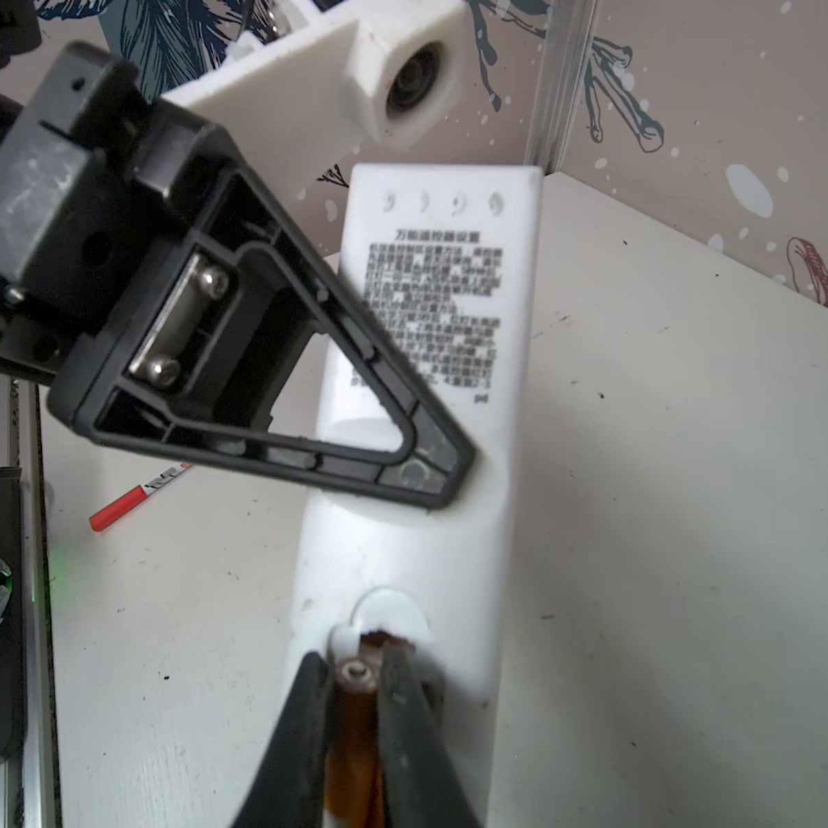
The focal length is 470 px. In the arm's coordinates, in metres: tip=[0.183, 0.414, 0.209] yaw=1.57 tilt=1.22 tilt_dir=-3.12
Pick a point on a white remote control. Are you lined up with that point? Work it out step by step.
White remote control: pixel (447, 301)
Where the gripper would land if lowered straight down: (349, 672)
Offset right in the image ≈ 0.026 m
Offset up in the image ≈ 0.063 m
Image right, in the arm's axes = (cos(yaw), sin(yaw)) = (cos(1.57), sin(1.57)) = (0.001, 1.000)
Image up, in the arm's axes = (-sin(yaw), cos(yaw)) = (-1.000, 0.001)
Move = offset right · image right + offset up · image up = 0.026 · (0.001, 1.000) + 0.063 · (-1.000, 0.001) = (-0.063, 0.026) m
New position = tip + move = (0.183, 0.414) + (-0.063, 0.026) = (0.120, 0.440) m
Length of the move = √((-0.063)² + 0.026²) = 0.068 m
Lined up (within 0.02 m)? 0.068 ≥ 0.02, so no
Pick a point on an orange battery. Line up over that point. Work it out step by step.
Orange battery: pixel (357, 723)
Where the gripper would land if lowered straight down: (349, 672)
Offset right in the image ≈ 0.002 m
Offset up in the image ≈ -0.010 m
Image right, in the arm's axes = (cos(yaw), sin(yaw)) = (cos(1.57), sin(1.57)) = (0.001, 1.000)
Image up, in the arm's axes = (-sin(yaw), cos(yaw)) = (-1.000, 0.001)
Move = offset right · image right + offset up · image up = 0.002 · (0.001, 1.000) + (-0.010) · (-1.000, 0.001) = (0.010, 0.002) m
New position = tip + move = (0.183, 0.414) + (0.010, 0.002) = (0.193, 0.416) m
Length of the move = √(0.010² + 0.002²) = 0.010 m
Lined up before the move (within 0.02 m)? 0.010 < 0.02, so yes
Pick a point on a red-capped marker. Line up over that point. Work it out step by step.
Red-capped marker: pixel (138, 499)
Where the gripper would land if lowered straight down: (349, 672)
Offset right in the image ≈ -0.178 m
Offset up in the image ≈ 0.173 m
Image right, in the arm's axes = (cos(yaw), sin(yaw)) = (cos(1.57), sin(1.57)) = (0.001, 1.000)
Image up, in the arm's axes = (-sin(yaw), cos(yaw)) = (-1.000, 0.001)
Move = offset right · image right + offset up · image up = -0.178 · (0.001, 1.000) + 0.173 · (-1.000, 0.001) = (-0.173, -0.178) m
New position = tip + move = (0.183, 0.414) + (-0.173, -0.178) = (0.010, 0.236) m
Length of the move = √((-0.173)² + (-0.178)²) = 0.248 m
Lined up before the move (within 0.02 m)? 0.248 ≥ 0.02, so no
